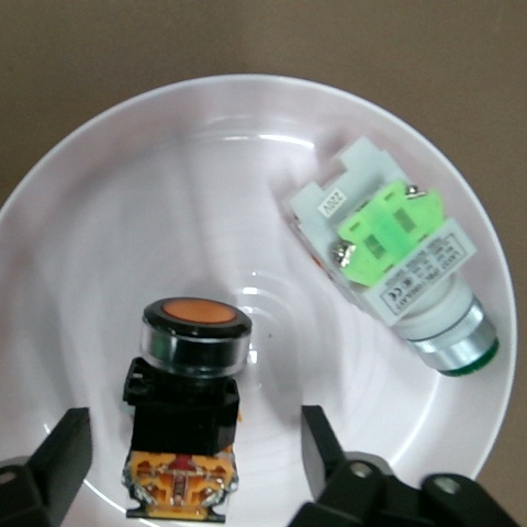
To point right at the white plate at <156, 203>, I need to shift 0.5 in left and 3.2 in up.
